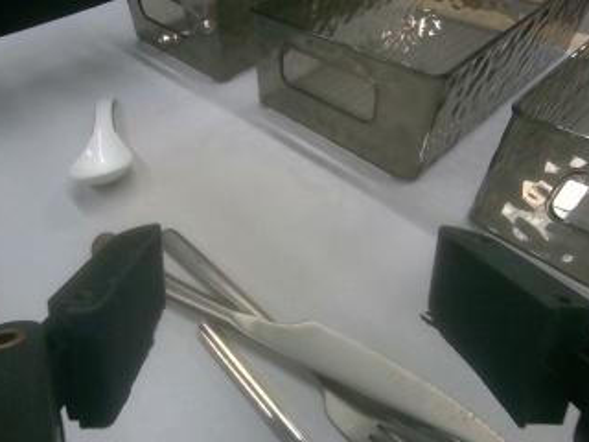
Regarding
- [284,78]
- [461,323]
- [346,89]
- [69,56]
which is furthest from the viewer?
[69,56]

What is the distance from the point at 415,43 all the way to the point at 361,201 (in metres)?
0.229

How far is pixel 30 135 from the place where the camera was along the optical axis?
0.309 metres

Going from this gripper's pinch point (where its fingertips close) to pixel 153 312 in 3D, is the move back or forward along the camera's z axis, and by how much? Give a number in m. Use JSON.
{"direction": "back", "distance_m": 0.025}

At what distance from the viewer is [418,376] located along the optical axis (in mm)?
187

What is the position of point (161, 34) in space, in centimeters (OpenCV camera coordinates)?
(-13.0, -18.2, 37.7)

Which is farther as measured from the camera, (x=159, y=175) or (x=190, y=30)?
(x=190, y=30)

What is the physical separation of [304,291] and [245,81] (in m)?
0.225

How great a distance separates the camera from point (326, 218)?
0.252m

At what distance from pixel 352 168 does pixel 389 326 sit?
0.393 ft

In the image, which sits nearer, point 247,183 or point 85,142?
point 247,183

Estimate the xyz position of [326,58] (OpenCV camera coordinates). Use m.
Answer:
(0.020, -0.103, 0.256)

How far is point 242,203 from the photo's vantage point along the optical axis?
0.260 m

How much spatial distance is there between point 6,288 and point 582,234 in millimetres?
303

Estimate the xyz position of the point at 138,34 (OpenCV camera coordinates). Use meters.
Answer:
(-0.164, -0.197, 0.407)

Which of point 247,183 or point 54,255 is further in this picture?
point 247,183

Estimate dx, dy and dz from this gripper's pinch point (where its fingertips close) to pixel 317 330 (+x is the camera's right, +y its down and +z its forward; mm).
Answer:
(11, 44, 75)

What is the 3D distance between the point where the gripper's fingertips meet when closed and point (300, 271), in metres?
0.115

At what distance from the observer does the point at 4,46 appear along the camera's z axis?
1.353 ft

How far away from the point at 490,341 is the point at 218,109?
0.294m

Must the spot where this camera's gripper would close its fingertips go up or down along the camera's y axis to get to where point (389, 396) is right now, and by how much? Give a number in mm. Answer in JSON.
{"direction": "down", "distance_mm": 66}

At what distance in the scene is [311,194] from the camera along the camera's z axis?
26.6 cm

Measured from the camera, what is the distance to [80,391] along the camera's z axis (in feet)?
0.211

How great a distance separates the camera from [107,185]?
271 mm

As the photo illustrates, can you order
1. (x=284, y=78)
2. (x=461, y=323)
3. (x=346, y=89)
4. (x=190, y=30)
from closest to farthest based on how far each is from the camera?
(x=461, y=323), (x=346, y=89), (x=284, y=78), (x=190, y=30)

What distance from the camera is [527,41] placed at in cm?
28.6

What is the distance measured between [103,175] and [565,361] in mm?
262
